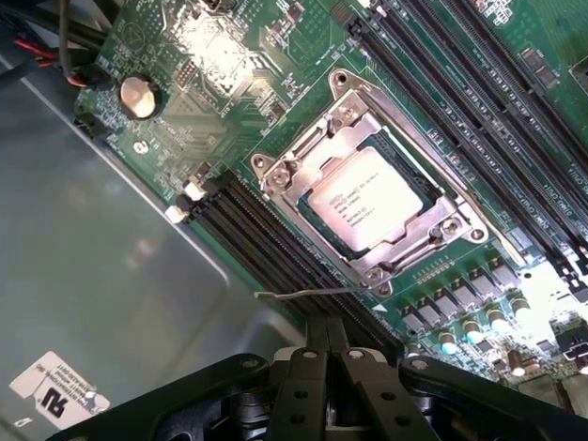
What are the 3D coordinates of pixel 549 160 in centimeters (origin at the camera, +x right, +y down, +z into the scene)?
(10.2, -2.4, 14.7)

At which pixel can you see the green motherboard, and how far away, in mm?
(227, 60), 169 mm

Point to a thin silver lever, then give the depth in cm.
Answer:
(327, 291), 19.8 cm

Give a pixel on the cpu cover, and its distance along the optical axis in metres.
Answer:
(312, 154), 0.170 metres

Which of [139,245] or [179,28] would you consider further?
[139,245]

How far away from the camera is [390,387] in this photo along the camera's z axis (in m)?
0.087

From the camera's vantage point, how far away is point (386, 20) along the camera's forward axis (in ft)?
0.461

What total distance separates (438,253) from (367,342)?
0.230 feet

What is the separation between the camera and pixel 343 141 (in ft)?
0.533

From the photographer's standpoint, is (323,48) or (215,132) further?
(215,132)

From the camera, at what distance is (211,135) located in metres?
0.187

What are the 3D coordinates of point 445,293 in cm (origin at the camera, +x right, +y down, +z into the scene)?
(7.6, 3.6, 18.4)

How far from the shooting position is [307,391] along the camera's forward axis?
3.41 inches

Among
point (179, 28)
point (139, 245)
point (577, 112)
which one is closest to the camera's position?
point (577, 112)

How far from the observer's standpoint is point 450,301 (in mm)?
181

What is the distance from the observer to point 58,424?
0.404ft

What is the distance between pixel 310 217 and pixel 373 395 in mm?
113

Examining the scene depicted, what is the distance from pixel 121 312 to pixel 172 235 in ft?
0.186

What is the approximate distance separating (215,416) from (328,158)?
4.51 inches

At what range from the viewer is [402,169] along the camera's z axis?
16.3 centimetres
